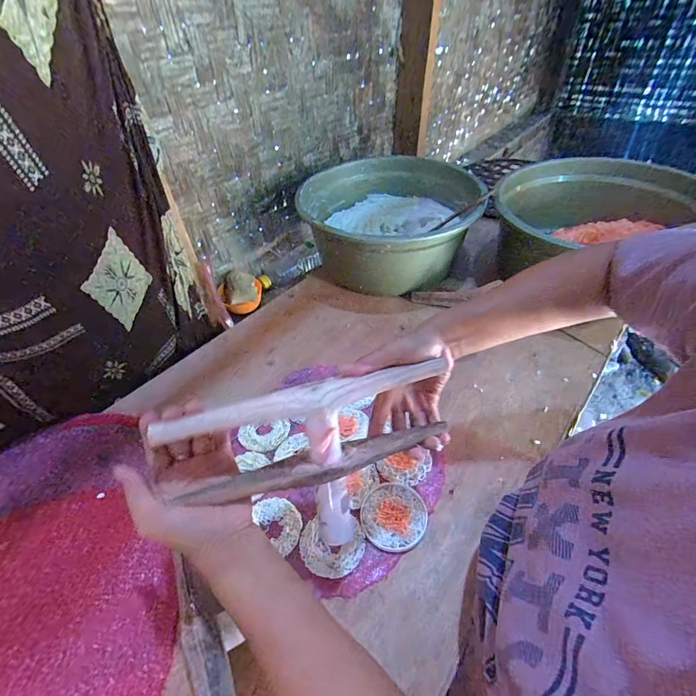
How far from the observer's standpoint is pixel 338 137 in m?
1.042

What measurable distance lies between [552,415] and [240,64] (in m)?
0.876

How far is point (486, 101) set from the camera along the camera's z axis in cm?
155.1

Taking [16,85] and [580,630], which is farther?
[16,85]

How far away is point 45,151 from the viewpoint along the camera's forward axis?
1.549 ft

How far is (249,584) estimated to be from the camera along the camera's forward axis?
0.291 meters

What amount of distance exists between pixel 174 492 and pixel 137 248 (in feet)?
1.476

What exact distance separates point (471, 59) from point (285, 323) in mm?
1183

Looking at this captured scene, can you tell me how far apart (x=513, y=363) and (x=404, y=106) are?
919 millimetres

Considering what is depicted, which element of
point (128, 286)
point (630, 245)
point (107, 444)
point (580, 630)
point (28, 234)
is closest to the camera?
point (580, 630)

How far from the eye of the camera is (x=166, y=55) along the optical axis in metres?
0.638

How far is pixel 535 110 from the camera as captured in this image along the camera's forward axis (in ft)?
6.196

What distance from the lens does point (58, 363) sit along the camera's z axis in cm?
58.0

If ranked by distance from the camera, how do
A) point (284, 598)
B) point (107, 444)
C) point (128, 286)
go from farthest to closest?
point (128, 286) > point (107, 444) > point (284, 598)

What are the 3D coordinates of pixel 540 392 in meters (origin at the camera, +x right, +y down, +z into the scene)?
(0.330, 0.077, 0.611)

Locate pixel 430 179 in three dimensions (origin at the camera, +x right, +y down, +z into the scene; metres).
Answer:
(0.214, -0.432, 0.947)

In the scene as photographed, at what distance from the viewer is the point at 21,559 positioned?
1.475ft

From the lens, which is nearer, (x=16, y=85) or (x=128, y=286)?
(x=16, y=85)

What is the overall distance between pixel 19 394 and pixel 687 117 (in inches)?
109.17

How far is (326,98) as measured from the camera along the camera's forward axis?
946mm

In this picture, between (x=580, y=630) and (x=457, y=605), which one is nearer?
(x=580, y=630)

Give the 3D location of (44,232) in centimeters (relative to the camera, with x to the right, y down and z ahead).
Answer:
(-42.1, -15.8, 50.5)

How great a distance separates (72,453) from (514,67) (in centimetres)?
200.8
